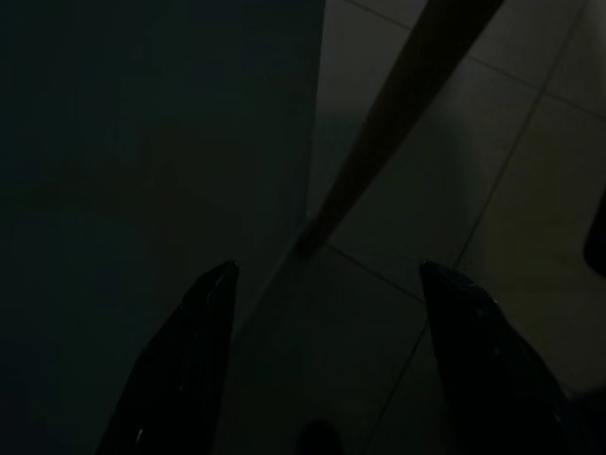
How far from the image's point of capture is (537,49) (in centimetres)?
90.9

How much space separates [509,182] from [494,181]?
34 mm

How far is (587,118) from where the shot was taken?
2.855 ft

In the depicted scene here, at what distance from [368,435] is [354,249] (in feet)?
1.08

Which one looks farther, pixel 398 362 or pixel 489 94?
pixel 489 94

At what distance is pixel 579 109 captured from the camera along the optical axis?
876 mm

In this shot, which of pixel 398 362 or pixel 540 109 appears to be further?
pixel 540 109

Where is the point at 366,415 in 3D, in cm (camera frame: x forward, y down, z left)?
(65.2, 32.4, -11.0)

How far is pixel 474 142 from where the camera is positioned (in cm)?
84.4

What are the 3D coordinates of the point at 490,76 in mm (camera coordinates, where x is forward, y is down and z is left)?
(887, -357, -440)

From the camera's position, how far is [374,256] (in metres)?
0.75

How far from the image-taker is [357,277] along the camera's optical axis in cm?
73.5

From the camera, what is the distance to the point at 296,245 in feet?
2.44

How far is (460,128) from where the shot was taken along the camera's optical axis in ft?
2.79

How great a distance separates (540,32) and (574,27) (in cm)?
8.8

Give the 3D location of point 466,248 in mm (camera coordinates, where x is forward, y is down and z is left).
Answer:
(768, 42, -330)

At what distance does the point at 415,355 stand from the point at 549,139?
0.58 meters

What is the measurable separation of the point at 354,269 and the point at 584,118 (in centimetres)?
66.0

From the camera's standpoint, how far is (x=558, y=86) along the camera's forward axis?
887 mm

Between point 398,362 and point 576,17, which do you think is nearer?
point 398,362

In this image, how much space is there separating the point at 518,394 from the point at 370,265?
684 millimetres
